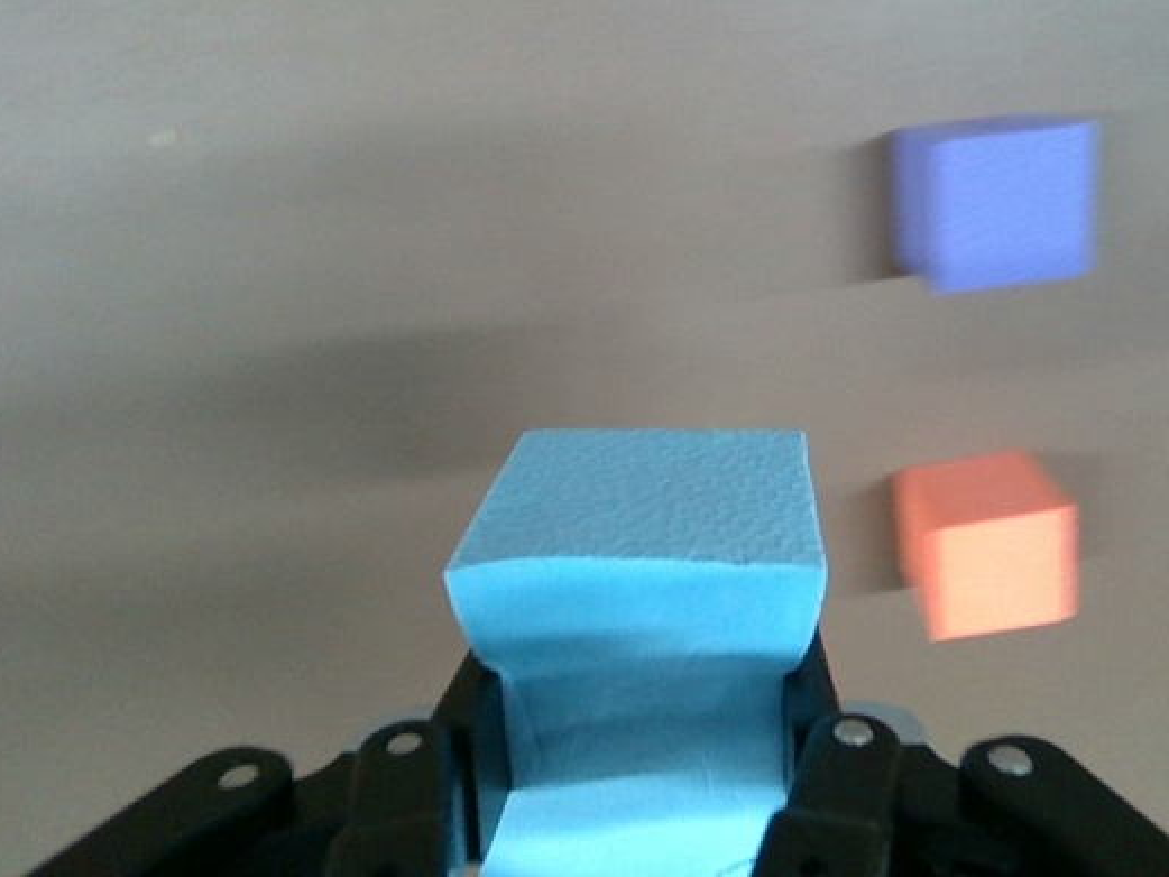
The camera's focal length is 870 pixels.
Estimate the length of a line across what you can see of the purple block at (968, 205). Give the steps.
Actual size ≈ 9.0 cm
Endpoints: (886, 211), (1097, 197)
Size in pixels = √((1097 - 886)² + (211 - 197)²) = 211 px
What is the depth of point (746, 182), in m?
0.38
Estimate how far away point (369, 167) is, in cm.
37.4
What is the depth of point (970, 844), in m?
0.10
